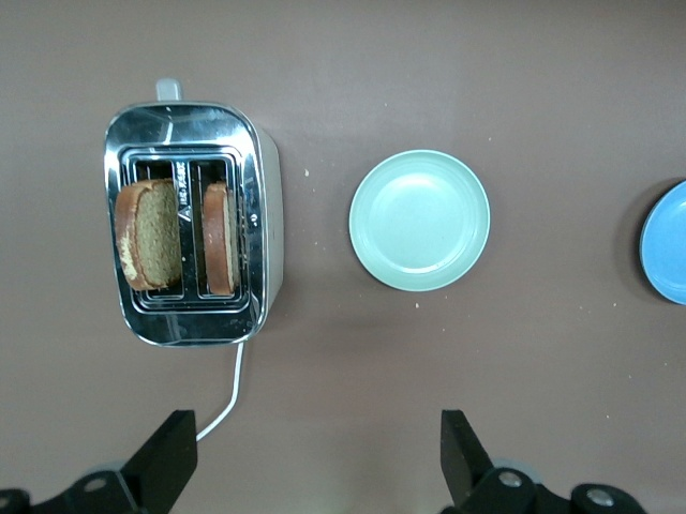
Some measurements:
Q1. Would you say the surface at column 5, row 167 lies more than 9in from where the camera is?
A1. yep

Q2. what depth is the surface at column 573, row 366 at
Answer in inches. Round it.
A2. 26in

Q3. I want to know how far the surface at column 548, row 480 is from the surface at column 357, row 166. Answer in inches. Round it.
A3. 24in

